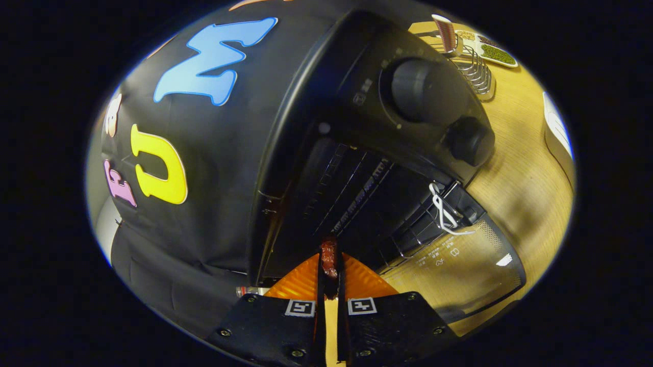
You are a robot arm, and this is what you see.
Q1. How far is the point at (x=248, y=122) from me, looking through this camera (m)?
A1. Approx. 0.341 metres.

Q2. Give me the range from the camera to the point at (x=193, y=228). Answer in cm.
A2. Approx. 46.2 centimetres.

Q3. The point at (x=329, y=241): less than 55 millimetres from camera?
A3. No.

